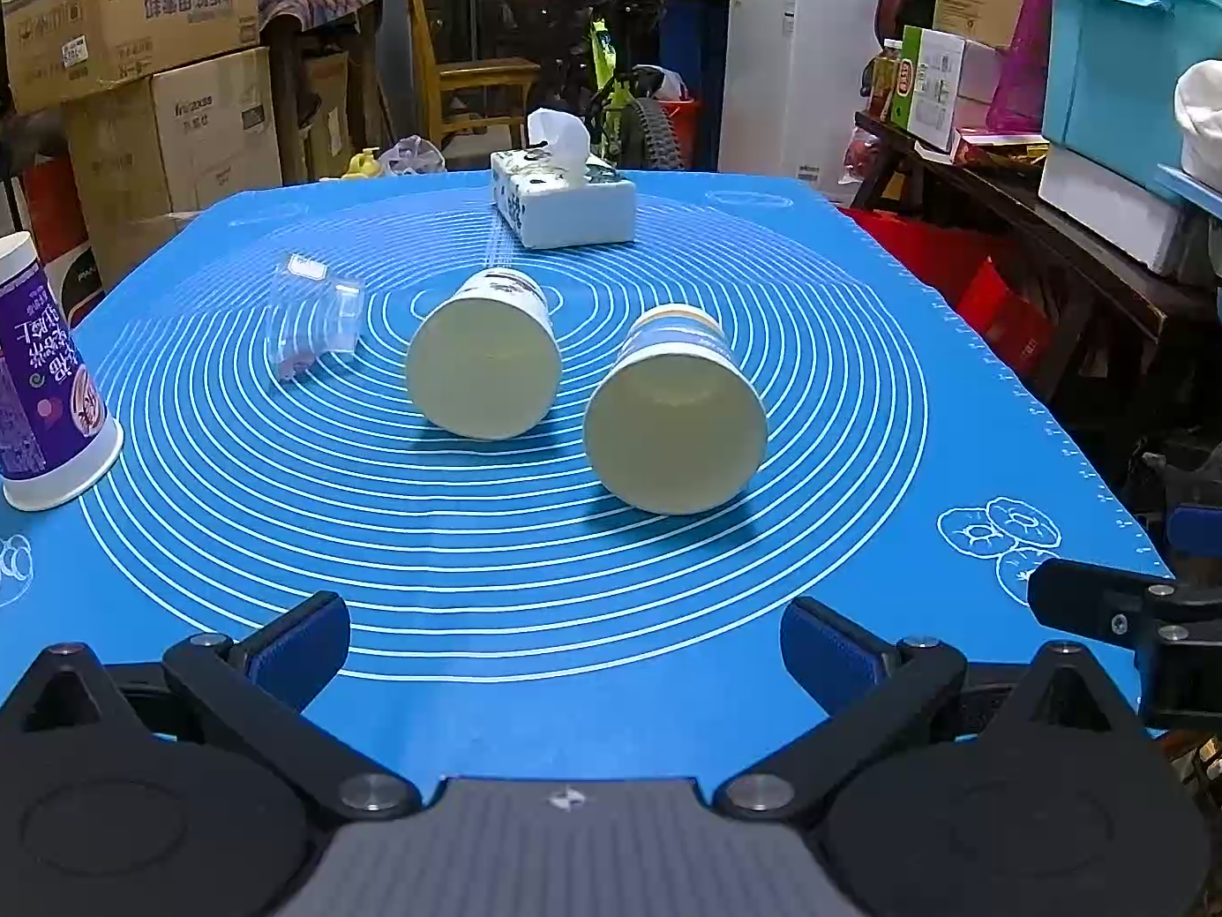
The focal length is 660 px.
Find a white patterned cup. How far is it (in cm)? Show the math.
Pixel: (483, 365)
Edges: (461, 286), (502, 439)
Apparent size = √((502 − 461)² + (439 − 286)²) = 158 px
Real size ≈ 7.1 cm
Depth = focal length × real size / apparent size = 660 × 7.1 / 158 = 29.7 cm
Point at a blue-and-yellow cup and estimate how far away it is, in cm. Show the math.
Pixel: (677, 418)
Edges: (608, 373), (761, 463)
Apparent size = √((761 − 608)² + (463 − 373)²) = 178 px
Real size ≈ 6.8 cm
Depth = focal length × real size / apparent size = 660 × 6.8 / 178 = 25.2 cm
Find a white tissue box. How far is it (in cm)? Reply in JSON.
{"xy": [565, 202], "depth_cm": 46.6}
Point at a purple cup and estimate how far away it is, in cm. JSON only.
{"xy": [22, 387], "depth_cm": 22.6}
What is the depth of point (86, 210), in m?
0.916
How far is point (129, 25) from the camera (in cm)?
68.9
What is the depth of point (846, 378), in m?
0.347
